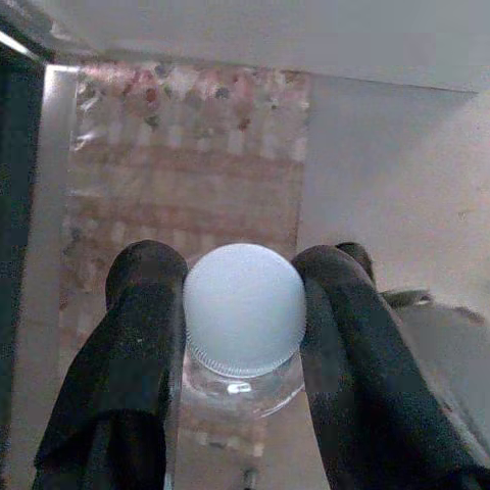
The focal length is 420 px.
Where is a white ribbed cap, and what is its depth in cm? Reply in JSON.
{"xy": [244, 293], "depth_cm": 8.7}
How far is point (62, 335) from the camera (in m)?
0.748
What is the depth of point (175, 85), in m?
0.660
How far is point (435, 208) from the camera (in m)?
0.617
